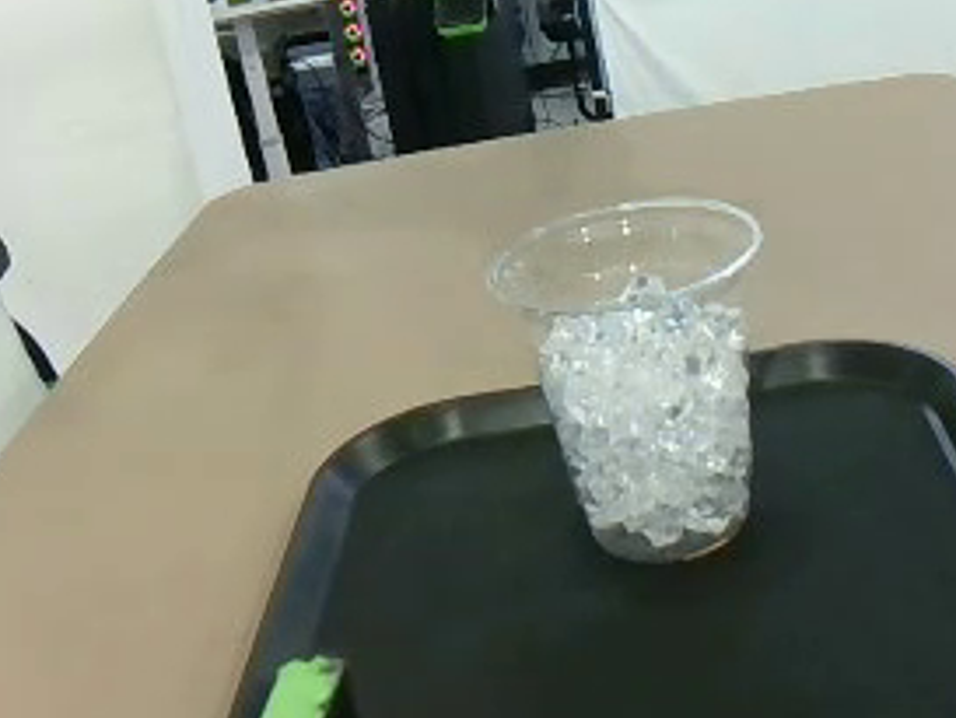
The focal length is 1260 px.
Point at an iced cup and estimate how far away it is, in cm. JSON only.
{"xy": [660, 369], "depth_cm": 39.4}
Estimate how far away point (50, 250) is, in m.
1.97
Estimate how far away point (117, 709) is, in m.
0.40
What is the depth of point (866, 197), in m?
0.73
